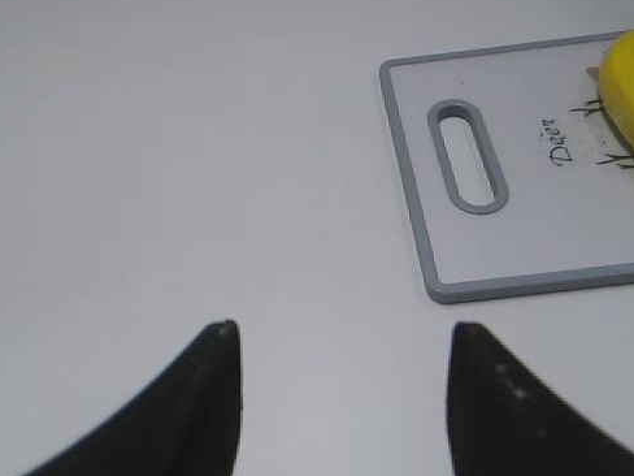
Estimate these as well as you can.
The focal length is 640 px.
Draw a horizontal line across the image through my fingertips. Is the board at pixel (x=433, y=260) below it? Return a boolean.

False.

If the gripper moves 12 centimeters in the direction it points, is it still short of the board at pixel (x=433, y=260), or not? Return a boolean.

True

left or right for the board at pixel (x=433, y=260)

Easy: right.

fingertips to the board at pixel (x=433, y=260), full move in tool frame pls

It's 5.9 centimeters right, 10.1 centimeters down and 25.6 centimeters forward.

